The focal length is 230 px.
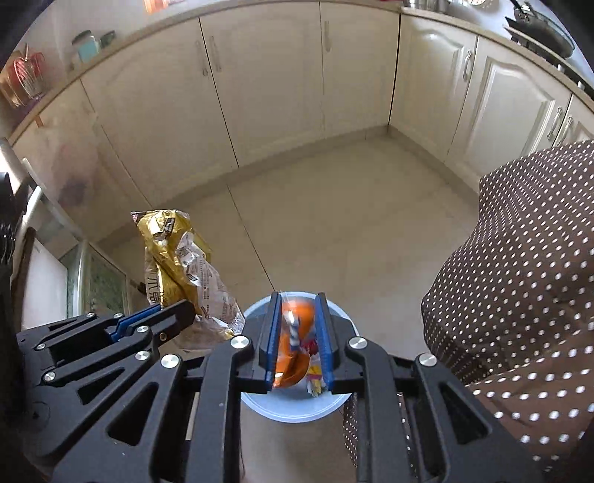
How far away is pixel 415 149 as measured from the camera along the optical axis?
1.037 metres

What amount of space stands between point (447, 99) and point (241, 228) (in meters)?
1.051

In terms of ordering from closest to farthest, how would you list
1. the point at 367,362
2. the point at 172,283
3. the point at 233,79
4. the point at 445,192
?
the point at 367,362 → the point at 172,283 → the point at 233,79 → the point at 445,192

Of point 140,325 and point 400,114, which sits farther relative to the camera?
point 400,114

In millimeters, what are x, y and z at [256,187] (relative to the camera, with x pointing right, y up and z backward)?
(-177, 247, -988)

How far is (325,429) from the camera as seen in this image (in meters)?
0.467

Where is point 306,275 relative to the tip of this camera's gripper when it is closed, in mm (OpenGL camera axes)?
(30, -70, -612)

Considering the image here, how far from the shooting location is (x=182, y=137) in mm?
720

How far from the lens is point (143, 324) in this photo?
4.07 inches

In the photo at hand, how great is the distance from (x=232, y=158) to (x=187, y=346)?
0.889 metres

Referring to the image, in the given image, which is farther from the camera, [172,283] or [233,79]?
[233,79]

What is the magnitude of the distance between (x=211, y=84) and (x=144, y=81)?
0.793ft

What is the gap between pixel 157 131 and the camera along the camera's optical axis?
64.8 centimetres

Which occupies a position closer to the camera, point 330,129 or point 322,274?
point 322,274

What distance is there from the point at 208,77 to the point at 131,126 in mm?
319

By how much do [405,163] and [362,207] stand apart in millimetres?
422

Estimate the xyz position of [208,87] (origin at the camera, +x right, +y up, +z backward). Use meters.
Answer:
(-0.303, 0.539, -0.616)

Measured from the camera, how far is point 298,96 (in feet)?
2.618

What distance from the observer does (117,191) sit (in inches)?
28.41

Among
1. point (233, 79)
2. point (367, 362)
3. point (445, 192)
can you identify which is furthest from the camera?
point (445, 192)

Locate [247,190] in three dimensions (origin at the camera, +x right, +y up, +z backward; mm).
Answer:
(-215, 233, -982)

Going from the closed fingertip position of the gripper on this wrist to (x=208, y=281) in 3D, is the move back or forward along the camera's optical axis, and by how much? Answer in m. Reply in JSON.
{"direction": "forward", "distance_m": 0.050}

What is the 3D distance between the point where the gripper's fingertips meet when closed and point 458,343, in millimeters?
195

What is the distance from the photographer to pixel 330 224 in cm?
84.8

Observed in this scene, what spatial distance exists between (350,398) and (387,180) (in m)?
0.904

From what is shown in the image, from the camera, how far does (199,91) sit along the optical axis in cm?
61.4

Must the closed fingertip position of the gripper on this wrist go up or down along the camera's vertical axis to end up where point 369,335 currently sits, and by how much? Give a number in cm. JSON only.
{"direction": "down", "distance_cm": 23.5}
